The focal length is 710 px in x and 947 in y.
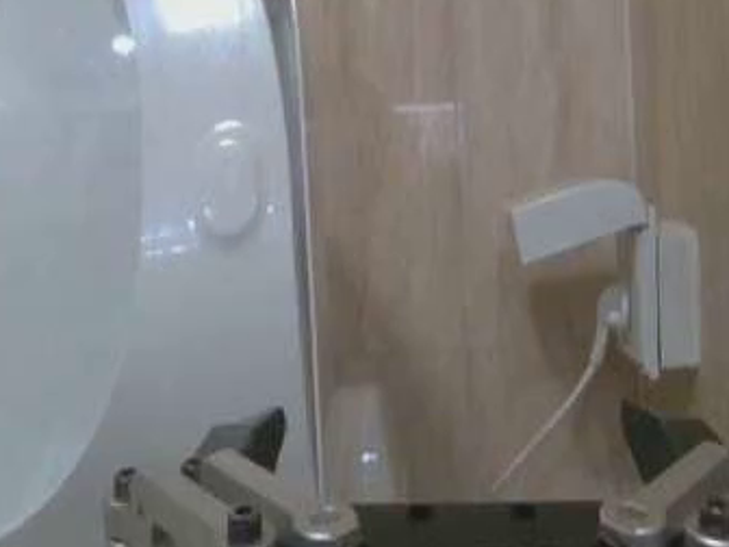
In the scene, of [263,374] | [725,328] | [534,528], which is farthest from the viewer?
[725,328]

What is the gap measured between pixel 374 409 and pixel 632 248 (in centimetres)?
25.4

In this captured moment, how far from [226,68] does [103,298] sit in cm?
12.4

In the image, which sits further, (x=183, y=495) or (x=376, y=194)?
(x=376, y=194)

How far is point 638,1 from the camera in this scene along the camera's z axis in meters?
0.591

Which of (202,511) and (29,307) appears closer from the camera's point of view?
(202,511)

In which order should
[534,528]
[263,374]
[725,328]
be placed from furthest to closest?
[725,328]
[263,374]
[534,528]

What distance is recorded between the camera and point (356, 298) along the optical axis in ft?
2.193

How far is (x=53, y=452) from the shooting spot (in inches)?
15.75

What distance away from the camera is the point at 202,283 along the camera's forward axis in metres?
0.327

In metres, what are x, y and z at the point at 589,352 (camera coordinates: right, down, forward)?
(0.207, 0.054, 0.634)

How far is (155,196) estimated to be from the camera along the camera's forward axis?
1.104 feet

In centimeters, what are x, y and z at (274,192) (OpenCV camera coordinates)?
(-4.1, -2.9, 32.8)

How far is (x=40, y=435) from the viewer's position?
1.313ft

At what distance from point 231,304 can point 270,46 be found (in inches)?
3.79

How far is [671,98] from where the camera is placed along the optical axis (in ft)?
1.784

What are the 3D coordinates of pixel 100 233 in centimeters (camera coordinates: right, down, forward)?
(-14.2, -1.7, 39.7)

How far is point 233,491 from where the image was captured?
0.469ft

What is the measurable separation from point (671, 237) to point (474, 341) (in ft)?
0.628

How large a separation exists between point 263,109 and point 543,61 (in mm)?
377

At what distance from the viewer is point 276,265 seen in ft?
1.056

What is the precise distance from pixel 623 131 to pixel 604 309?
0.128m
